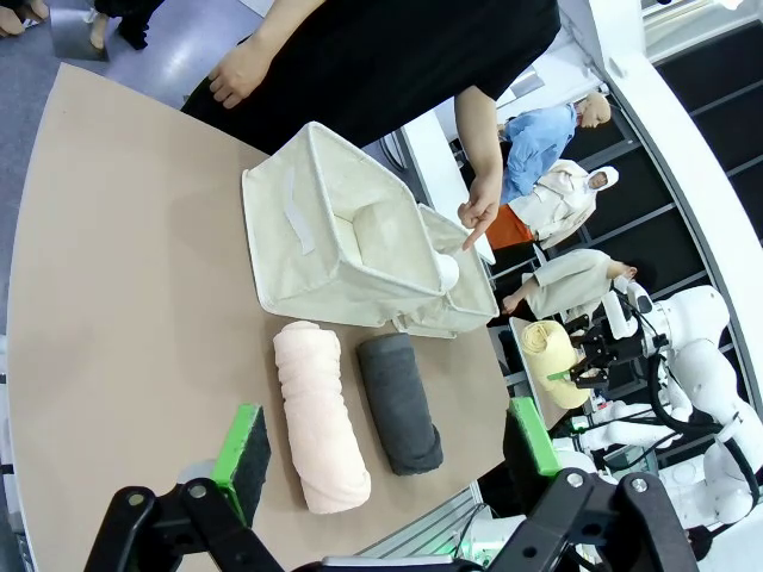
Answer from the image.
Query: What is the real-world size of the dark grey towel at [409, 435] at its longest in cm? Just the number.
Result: 19.6
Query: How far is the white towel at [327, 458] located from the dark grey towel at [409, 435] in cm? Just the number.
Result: 17.7
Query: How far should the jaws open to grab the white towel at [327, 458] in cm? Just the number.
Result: 6.5
